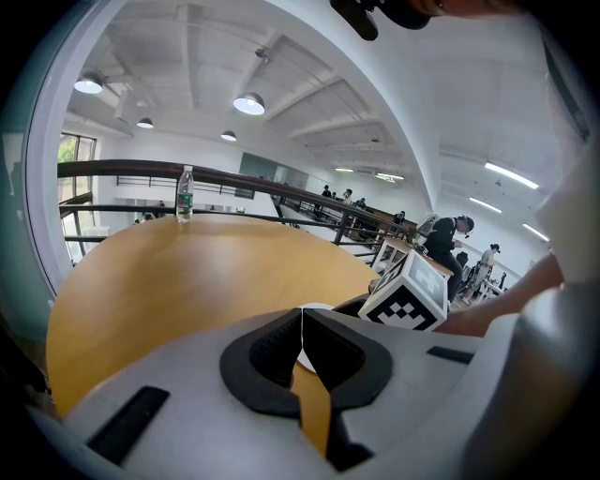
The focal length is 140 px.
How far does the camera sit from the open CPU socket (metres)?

Not in frame

